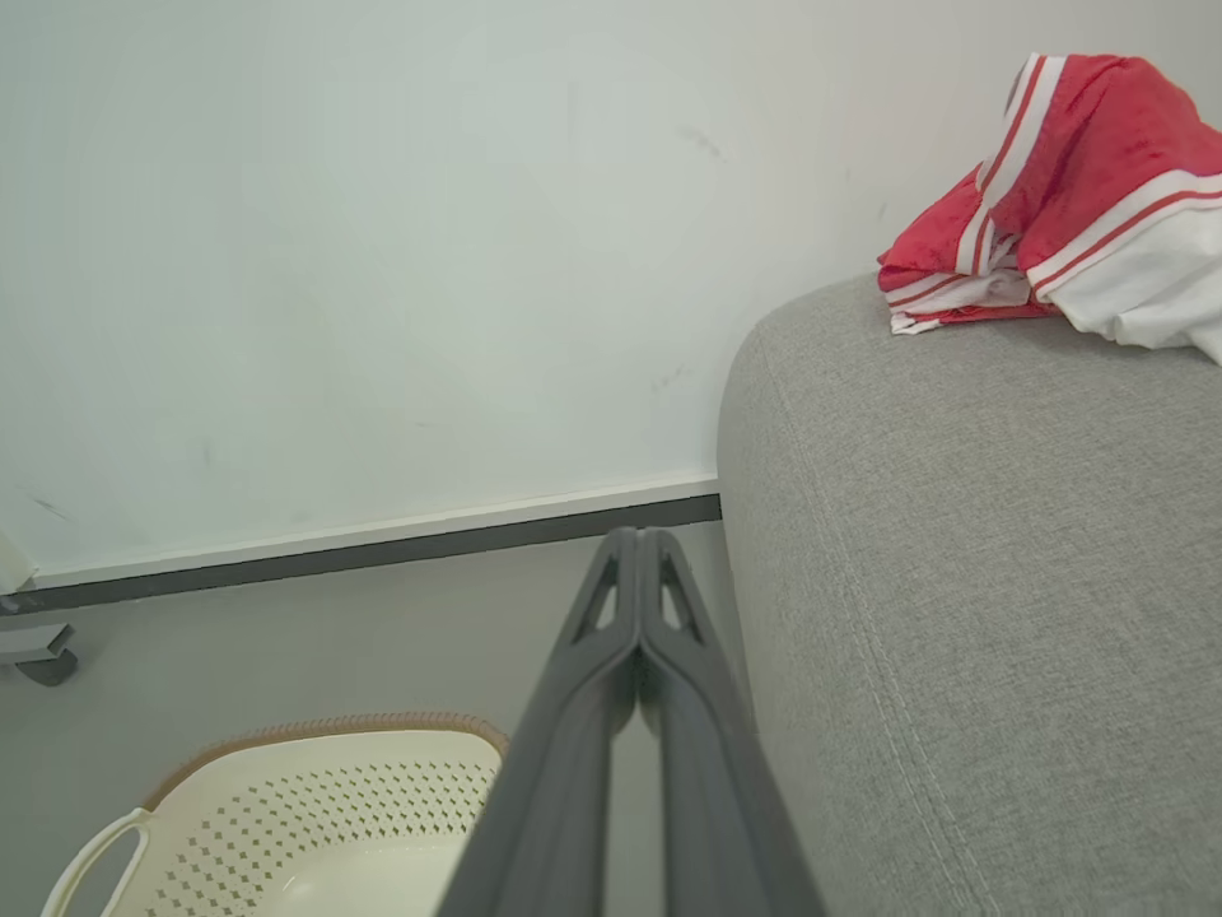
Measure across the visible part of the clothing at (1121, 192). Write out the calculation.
Actual size ~ 12.2 cm
Edges: (1107, 339), (1134, 58)
Size in pixels = sqrt((1134 - 1107)**2 + (339 - 58)**2) = 282 px
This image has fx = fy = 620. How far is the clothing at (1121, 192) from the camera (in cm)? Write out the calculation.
Depth = focal length * actual size / size in pixels = 620 * 12.2 / 282 = 26.8 cm
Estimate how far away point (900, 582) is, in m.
0.249
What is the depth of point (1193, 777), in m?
0.163
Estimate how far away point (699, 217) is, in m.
0.588
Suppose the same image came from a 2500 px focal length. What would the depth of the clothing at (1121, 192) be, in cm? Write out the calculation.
Depth = focal length * actual size / size in pixels = 2500 * 12.2 / 282 = 108.2 cm
